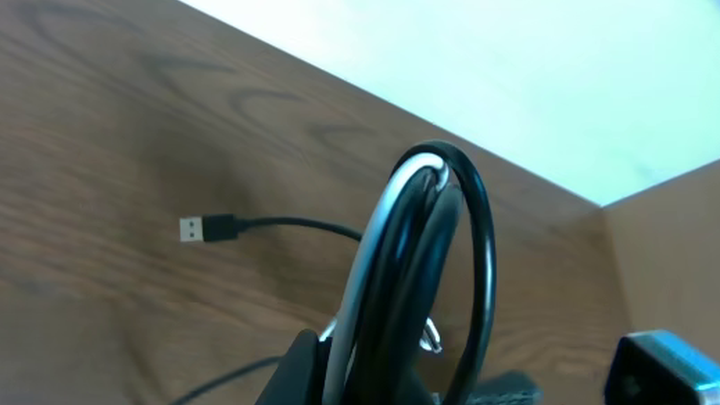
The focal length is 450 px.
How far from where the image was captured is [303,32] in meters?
0.55

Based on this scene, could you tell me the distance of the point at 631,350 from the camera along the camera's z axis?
0.674 feet

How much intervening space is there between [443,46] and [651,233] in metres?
0.59

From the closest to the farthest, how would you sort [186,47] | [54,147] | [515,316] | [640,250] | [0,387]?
[0,387] → [54,147] → [186,47] → [515,316] → [640,250]

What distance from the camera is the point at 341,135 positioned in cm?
58.4

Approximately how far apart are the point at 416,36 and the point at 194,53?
0.873 feet

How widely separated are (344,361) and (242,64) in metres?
0.51

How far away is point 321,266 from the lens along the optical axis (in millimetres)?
487

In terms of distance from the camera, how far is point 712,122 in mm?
714

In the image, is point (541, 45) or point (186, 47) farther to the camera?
point (541, 45)

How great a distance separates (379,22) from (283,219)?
265 mm

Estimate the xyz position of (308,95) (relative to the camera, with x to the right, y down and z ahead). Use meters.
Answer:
(-0.067, -0.138, 0.576)

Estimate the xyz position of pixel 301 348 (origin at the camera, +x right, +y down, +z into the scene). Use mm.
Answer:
(-11, 27, 83)

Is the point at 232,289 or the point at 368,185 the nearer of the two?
the point at 232,289

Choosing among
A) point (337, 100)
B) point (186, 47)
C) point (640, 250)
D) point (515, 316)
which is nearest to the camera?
point (186, 47)

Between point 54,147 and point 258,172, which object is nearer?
point 54,147

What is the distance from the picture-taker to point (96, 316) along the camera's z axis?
0.34 metres

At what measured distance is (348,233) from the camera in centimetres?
52.5

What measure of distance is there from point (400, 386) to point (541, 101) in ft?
2.23

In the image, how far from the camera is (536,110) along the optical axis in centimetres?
68.7

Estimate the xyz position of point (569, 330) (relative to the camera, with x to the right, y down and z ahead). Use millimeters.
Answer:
(330, 203, 720)

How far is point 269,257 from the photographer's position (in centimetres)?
45.4

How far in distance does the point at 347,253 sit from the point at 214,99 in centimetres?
22.6
